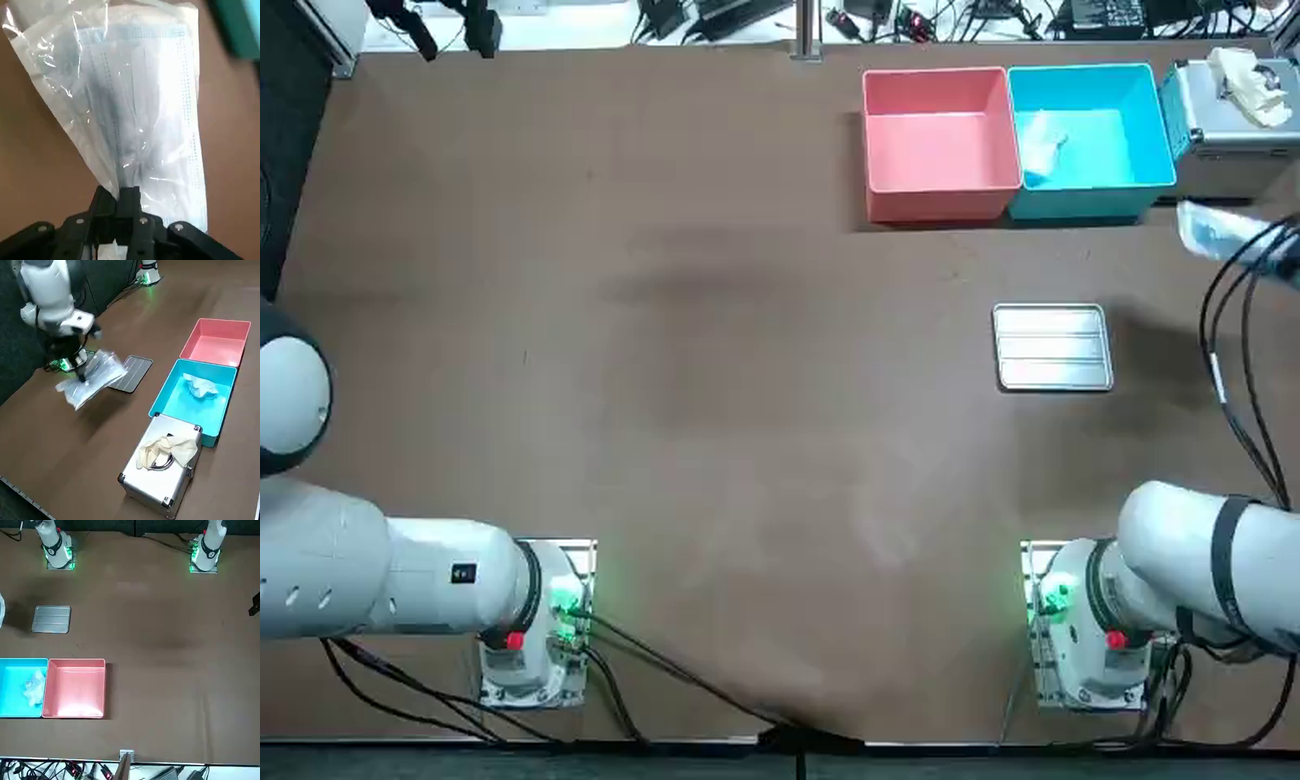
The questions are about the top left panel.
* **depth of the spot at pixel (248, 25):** 30.4 cm.
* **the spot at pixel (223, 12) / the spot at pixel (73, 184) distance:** 41.7 cm.
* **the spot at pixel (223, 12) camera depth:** 33.9 cm.
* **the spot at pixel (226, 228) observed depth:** 42.9 cm.
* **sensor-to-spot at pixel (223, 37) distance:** 35.1 cm.
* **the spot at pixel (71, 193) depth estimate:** 43.7 cm.
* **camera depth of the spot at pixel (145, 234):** 8.9 cm.
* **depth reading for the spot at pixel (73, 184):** 43.2 cm.
